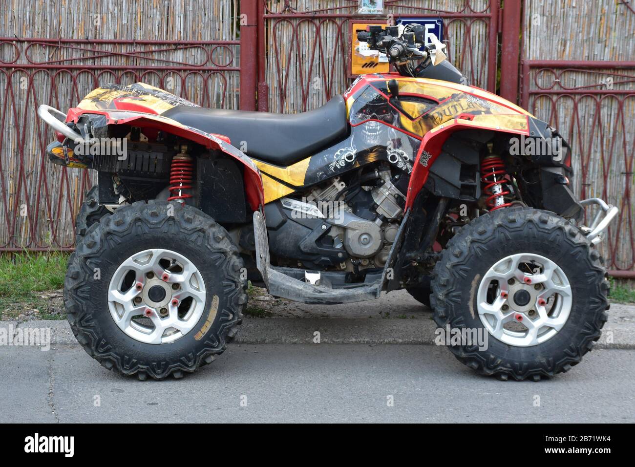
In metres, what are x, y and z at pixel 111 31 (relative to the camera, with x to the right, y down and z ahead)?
(-1.91, -1.87, 6.85)

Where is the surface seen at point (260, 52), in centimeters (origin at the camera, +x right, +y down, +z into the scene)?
(-53, -169, 686)

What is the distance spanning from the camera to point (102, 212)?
540 centimetres

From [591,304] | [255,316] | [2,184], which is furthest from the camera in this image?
[2,184]

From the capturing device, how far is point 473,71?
6859 millimetres

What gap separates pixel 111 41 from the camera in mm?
6820

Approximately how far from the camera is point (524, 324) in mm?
4516

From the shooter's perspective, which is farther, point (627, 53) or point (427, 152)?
point (627, 53)

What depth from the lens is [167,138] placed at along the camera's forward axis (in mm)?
4727

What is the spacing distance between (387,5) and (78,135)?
3.49 m

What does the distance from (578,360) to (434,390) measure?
0.90 metres

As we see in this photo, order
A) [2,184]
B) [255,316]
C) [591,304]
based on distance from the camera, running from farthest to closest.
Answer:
[2,184] → [255,316] → [591,304]

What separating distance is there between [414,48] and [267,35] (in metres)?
2.50

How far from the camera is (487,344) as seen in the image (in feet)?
14.6

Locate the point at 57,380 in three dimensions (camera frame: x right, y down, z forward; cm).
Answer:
(-160, 91, 454)

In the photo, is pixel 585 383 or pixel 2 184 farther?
pixel 2 184

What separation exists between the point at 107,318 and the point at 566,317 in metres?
2.76

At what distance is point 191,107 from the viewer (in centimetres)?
497

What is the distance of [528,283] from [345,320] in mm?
1770

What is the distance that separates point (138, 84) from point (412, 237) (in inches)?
86.3

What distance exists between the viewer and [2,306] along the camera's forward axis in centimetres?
600

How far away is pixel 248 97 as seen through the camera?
6844 mm

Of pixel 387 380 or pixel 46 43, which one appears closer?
pixel 387 380
